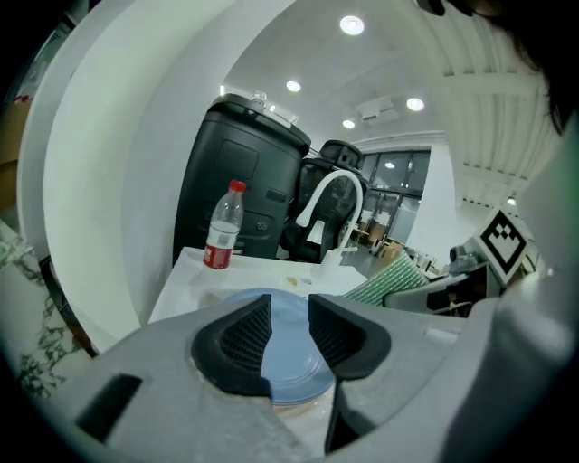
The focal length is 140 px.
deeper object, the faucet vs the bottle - the faucet
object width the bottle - 61 millimetres
